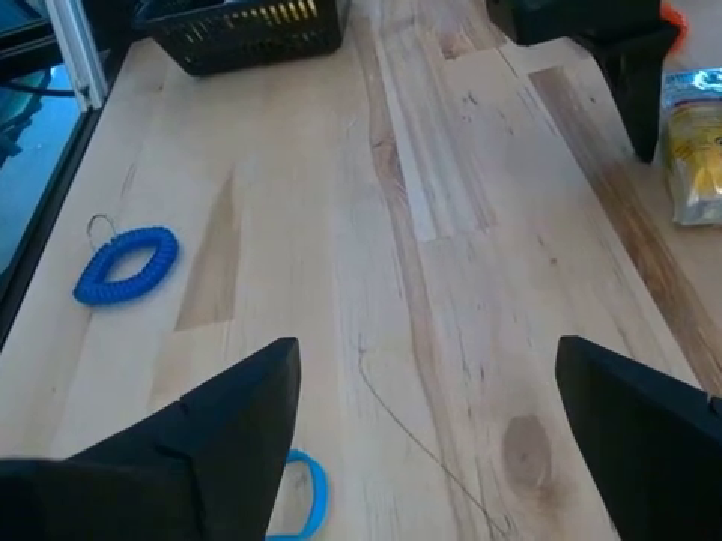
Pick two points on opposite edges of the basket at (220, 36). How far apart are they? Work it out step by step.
Physical size: about 13.9 cm
Edges: (152, 37), (342, 37)
Apparent size = 342 - 152 = 190 px
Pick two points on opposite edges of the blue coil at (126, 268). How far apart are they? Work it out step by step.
Physical size: about 5.7 cm
Edges: (81, 301), (172, 235)
Apparent size = sqrt((172 - 81)^2 + (301 - 235)^2) = 112 px
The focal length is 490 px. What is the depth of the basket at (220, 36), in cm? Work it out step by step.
Distance from the camera = focal length * physical size / apparent size = 490 * 13.9 / 190 = 35.8 cm
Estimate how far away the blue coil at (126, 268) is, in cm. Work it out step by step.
Distance from the camera = focal length * physical size / apparent size = 490 * 5.7 / 112 = 24.9 cm
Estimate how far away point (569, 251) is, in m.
0.217
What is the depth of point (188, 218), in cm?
28.8
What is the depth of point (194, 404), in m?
0.071
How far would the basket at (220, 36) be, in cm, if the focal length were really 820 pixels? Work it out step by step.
Distance from the camera = focal length * physical size / apparent size = 820 * 13.9 / 190 = 60.0 cm
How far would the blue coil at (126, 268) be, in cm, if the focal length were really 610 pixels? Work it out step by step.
Distance from the camera = focal length * physical size / apparent size = 610 * 5.7 / 112 = 31.0 cm
